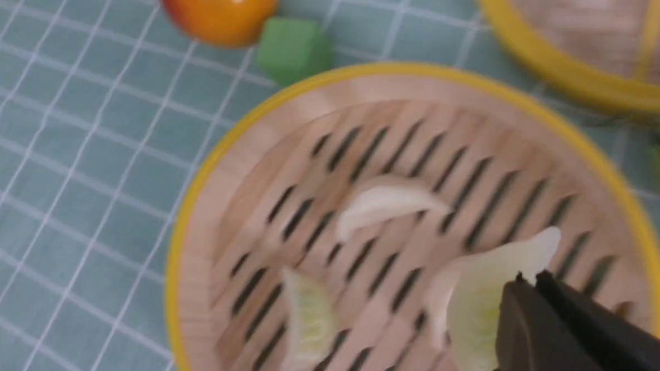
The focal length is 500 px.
How far away from the viewer does the spot at column 358, row 313 sit?
Options: 0.40 m | 0.25 m
-> 0.25 m
How far away does the spot at column 206, row 220 sit from the point where this was shot?
Options: 0.13 m | 0.07 m | 0.04 m | 0.26 m
-> 0.26 m
From this vantage point, how far off is the spot at column 417, row 271?
Options: 0.25 m | 0.39 m | 0.61 m | 0.16 m
-> 0.25 m
Quick one: the spot at column 638, row 189 nearer the lens than the spot at column 97, row 231?
Options: No | Yes
-> Yes
Find the distance between the spot at column 7, row 344 and the camera.
Options: 0.22 m | 0.36 m
-> 0.36 m
Checking: how far is the spot at column 423, row 24 from my camera right now?
Options: 0.33 m | 0.65 m | 1.26 m | 0.17 m
-> 0.33 m
Straight-line distance, the spot at column 97, row 231 to the spot at column 638, row 189?
Options: 0.35 m | 0.16 m | 0.75 m
-> 0.35 m
